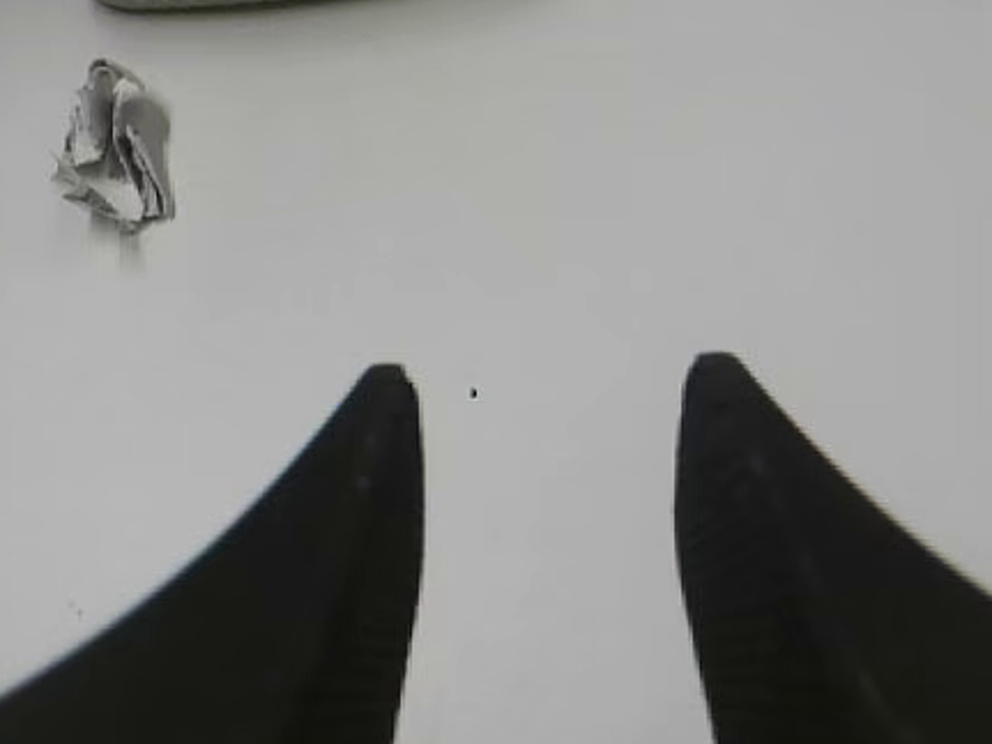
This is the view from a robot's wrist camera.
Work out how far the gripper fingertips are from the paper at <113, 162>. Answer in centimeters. 36.1
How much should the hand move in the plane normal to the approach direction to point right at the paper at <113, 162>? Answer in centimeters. left by 16.2 and down by 8.9
